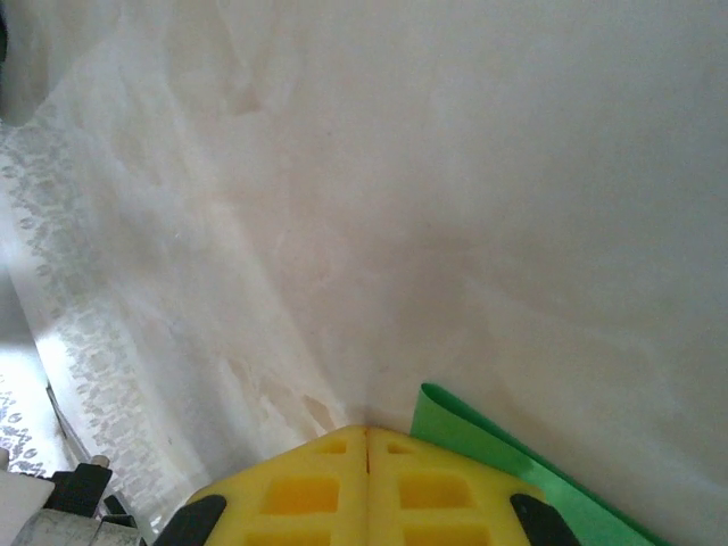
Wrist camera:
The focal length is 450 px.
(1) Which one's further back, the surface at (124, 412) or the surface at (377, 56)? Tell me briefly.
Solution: Farther: the surface at (124, 412)
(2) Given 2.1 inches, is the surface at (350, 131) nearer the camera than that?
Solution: no
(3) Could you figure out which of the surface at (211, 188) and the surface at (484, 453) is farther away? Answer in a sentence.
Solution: The surface at (211, 188) is deeper.
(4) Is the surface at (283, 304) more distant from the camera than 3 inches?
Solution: yes
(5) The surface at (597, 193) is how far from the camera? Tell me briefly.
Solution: About 1.9 inches from the camera.
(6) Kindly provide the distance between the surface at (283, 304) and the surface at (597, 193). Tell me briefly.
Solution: 2.8 inches or so.
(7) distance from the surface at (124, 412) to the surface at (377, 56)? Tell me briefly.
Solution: ~11.0 inches
